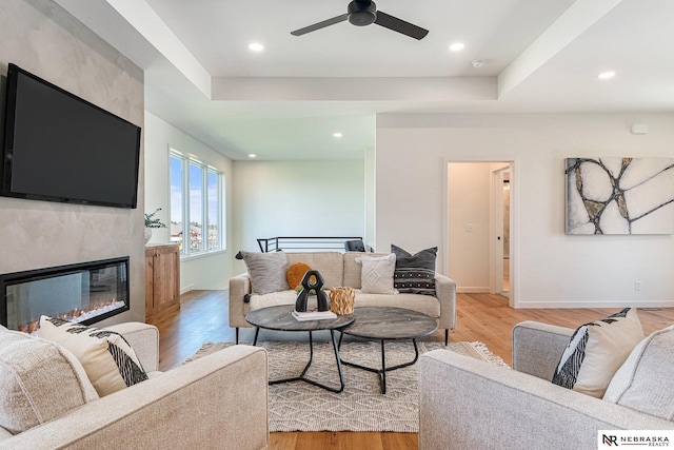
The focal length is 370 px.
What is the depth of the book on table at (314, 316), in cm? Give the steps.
Edges: (292, 316), (337, 315)
Physical size ~ 30.2 cm
Size in pixels = sqrt((337 - 292)**2 + (316 - 315)**2) = 45 px
Distance from the camera = focal length * physical size / size in pixels = 370 * 30.2 / 45 = 248.3 cm
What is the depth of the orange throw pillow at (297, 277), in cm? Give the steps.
Edges: (305, 263), (290, 288)
Physical size ~ 29.3 cm
Size in pixels = sqrt((305 - 290)**2 + (288 - 263)**2) = 29 px
Distance from the camera = focal length * physical size / size in pixels = 370 * 29.3 / 29 = 373.8 cm
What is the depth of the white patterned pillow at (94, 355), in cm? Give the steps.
Edges: (45, 315), (120, 390)
Physical size ~ 32.2 cm
Size in pixels = sqrt((120 - 45)**2 + (390 - 315)**2) = 106 px
Distance from the camera = focal length * physical size / size in pixels = 370 * 32.2 / 106 = 112.4 cm
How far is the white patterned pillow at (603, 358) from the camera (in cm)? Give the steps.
Edges: (632, 307), (573, 390)
Physical size ~ 30.6 cm
Size in pixels = sqrt((632 - 573)**2 + (390 - 307)**2) = 102 px
Distance from the camera = focal length * physical size / size in pixels = 370 * 30.6 / 102 = 111.0 cm
